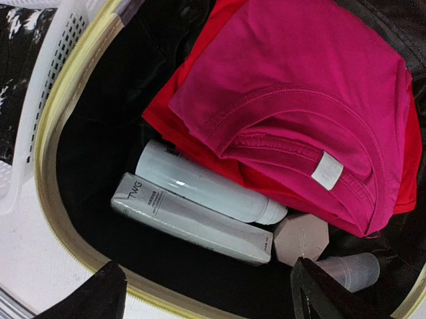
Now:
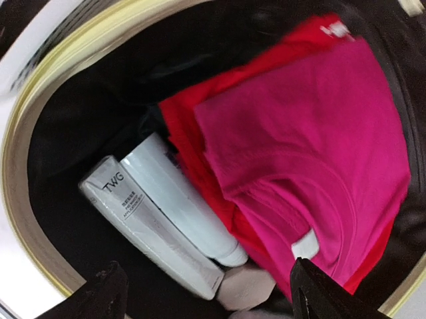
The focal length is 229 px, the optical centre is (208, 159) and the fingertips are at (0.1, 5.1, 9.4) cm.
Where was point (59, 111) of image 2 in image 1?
[68, 154]
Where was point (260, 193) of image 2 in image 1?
[252, 141]
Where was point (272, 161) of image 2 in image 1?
[247, 110]
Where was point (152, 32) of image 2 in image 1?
[104, 68]
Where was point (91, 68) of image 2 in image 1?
[74, 114]
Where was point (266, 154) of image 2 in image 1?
[238, 107]
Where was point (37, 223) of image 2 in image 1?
[85, 241]
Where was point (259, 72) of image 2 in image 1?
[202, 51]
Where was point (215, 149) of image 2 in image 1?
[193, 124]
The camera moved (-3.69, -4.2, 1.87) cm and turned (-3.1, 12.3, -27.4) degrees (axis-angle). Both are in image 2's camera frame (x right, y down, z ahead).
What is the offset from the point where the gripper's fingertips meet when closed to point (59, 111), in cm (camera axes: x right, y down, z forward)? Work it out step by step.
Same point in image 1: (68, 154)
Lens distortion: too large to triangulate
Depth by eye ≈ 11.2 cm
Right of the camera ≈ -8.7 cm
Down from the camera ≈ -2.8 cm
Offset = (right, down, depth) − fingertips = (-8.7, -2.8, 11.2) − (0.1, 5.1, 9.4) = (-8.8, -7.9, 1.8) cm
Would closing now pinch that exact spot? no
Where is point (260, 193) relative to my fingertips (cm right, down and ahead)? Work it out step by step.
Same point in image 1: (252, 141)
Lens distortion: small
Corrected for the turn = (252, 141) rotated by (3.1, -12.3, 27.4) degrees = (210, 140)
Shift in y = 140 − 193 = -53 px
Pixels from centre = 140 − 159 = -19 px
Depth = (focal length × move down − pixels from centre × move ahead) ÷ shift = (229 × (-4.2) − (-19) × 1.87) ÷ (-53) = (-961.8 − (-35.53)) ÷ (-53) = -926.27 ÷ (-53) = 17.5 cm
Right of the camera ≈ 4.1 cm
Down from the camera ≈ 2.7 cm
Offset = (right, down, depth) − fingertips = (4.1, 2.7, 17.5) − (0.1, 5.1, 9.4) = (4.0, -2.4, 8.1) cm
Would closing now pinch that exact spot? no
